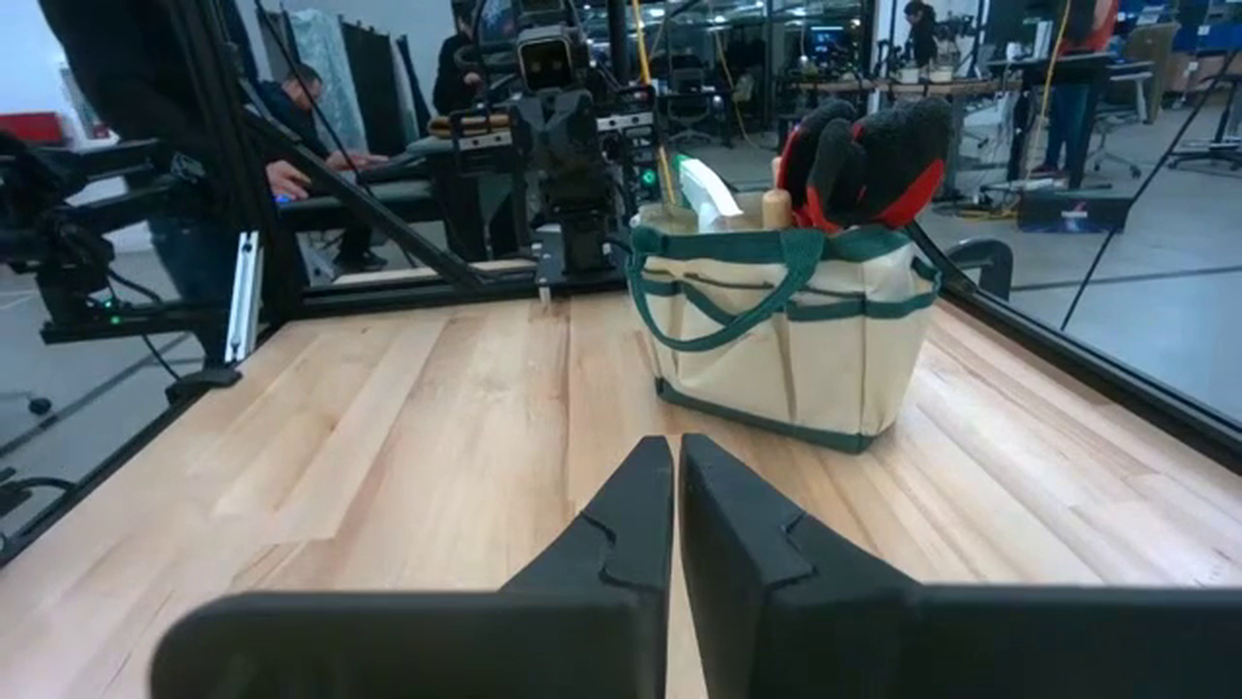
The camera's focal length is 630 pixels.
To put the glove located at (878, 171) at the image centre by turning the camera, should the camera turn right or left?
right

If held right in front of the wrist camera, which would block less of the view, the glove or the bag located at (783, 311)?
the glove

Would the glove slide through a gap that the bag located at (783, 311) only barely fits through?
yes

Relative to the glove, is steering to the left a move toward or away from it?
away from

